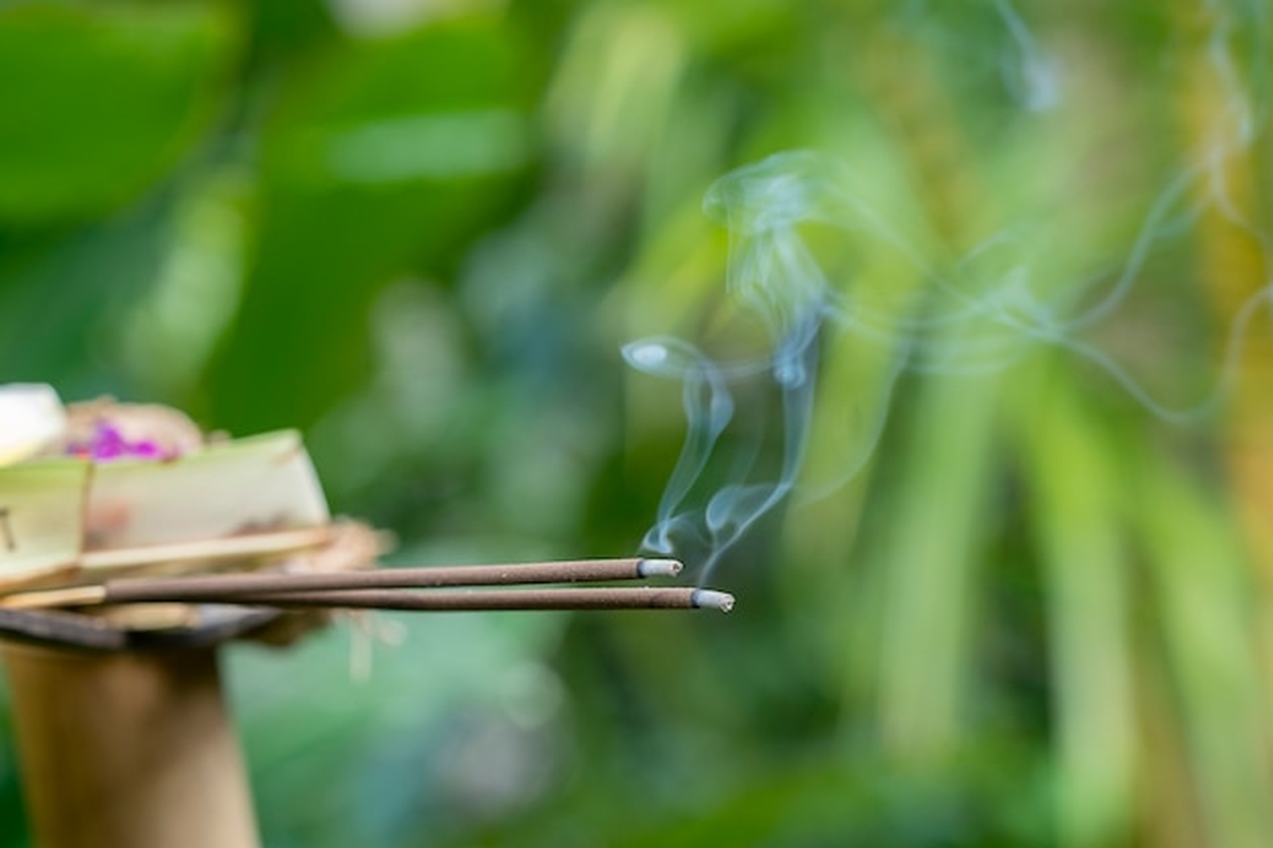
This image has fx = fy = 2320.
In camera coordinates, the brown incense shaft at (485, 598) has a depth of 44 centimeters.
